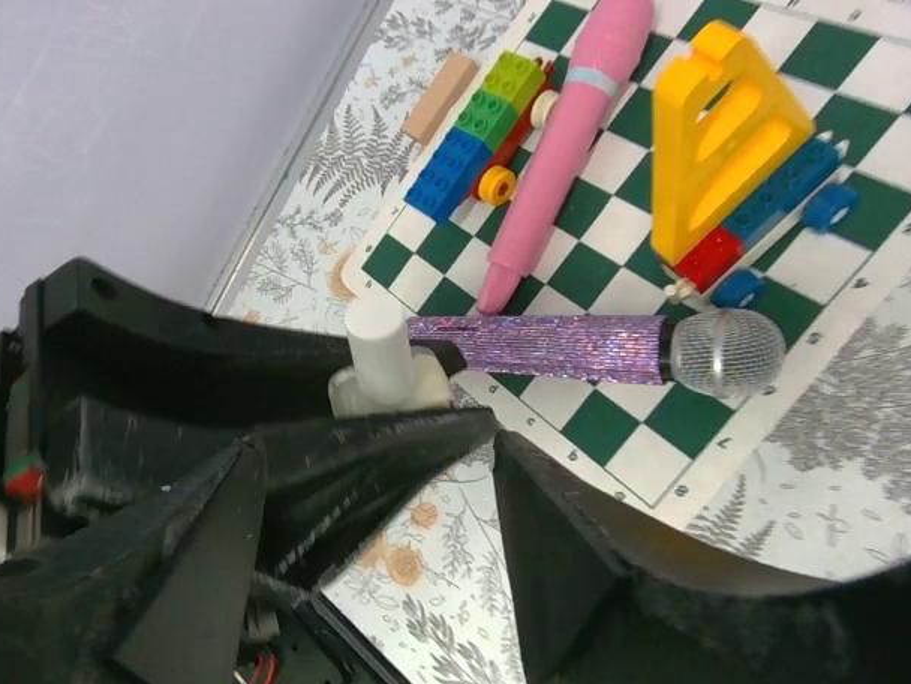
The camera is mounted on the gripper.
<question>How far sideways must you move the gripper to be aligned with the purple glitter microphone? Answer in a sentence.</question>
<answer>Lining my fingers up with the purple glitter microphone takes a sideways move of 18 centimeters right.</answer>
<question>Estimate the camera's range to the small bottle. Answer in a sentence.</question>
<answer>Looking through the camera, the small bottle is about 18 centimeters away.</answer>
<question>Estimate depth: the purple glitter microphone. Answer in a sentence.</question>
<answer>Along the camera's viewing axis, the purple glitter microphone is 34 centimeters out.</answer>
